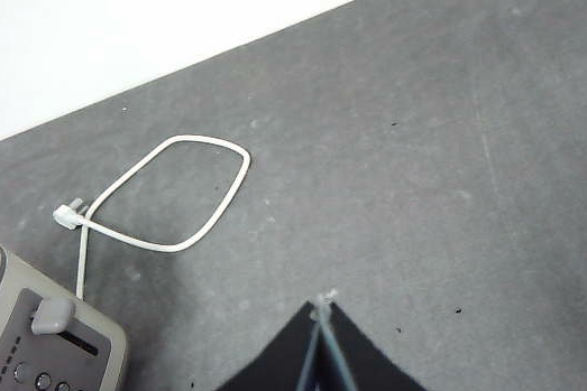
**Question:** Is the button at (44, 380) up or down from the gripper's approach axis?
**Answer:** Go down.

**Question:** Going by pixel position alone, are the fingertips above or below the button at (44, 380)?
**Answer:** The fingertips appear above the button at (44, 380) in the camera image.

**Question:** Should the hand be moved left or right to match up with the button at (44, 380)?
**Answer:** Left, judging by the image.

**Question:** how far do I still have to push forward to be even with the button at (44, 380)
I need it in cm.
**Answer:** Approximately 19.2 centimeters.

